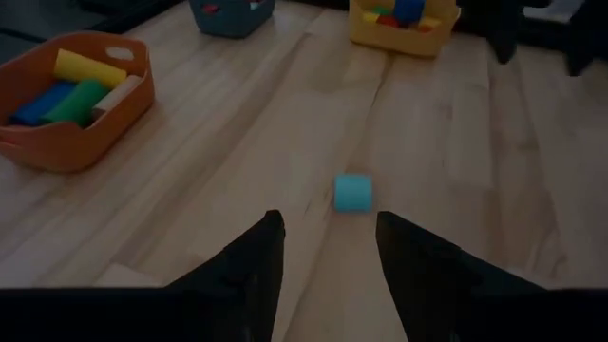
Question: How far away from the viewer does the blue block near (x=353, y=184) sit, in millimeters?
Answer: Looks like 255mm.

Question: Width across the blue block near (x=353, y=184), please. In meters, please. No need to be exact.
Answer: Approximately 0.03m.

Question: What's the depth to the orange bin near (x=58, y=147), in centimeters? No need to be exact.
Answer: Roughly 25cm from the viewpoint.

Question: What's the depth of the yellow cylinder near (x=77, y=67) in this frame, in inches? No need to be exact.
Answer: The yellow cylinder near (x=77, y=67) sits about 12in away.

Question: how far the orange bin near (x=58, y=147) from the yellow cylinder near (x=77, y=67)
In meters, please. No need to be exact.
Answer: Straight line: 0.11m.

